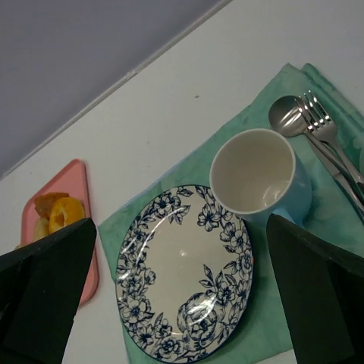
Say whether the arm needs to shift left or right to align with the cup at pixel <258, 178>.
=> right
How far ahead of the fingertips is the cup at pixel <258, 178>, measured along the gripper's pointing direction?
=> Around 5.0 in to go.
